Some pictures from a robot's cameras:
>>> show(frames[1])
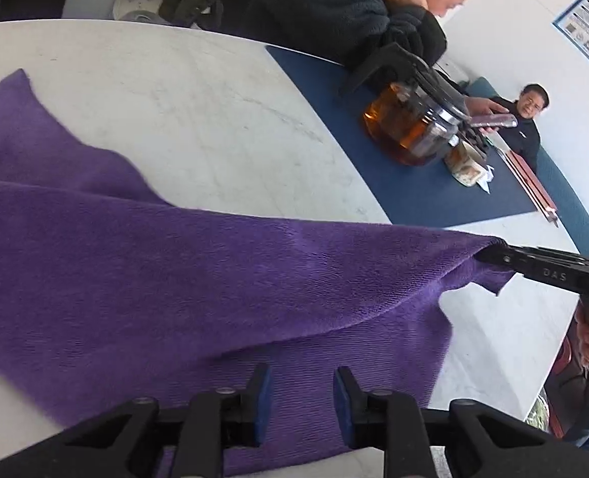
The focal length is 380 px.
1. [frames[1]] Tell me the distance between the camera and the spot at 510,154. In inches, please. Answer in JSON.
{"answer_in": 47.0}
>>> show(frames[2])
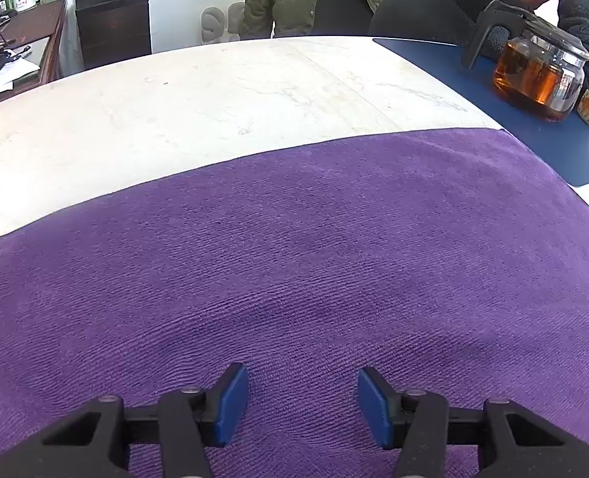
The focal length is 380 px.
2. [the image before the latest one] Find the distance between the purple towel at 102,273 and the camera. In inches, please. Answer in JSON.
{"answer_in": 8.6}
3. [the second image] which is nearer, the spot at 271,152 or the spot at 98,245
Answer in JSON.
{"answer": "spot at 98,245"}
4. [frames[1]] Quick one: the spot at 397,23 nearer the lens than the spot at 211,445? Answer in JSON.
{"answer": false}
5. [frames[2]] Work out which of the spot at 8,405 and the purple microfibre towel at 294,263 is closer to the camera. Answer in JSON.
{"answer": "spot at 8,405"}
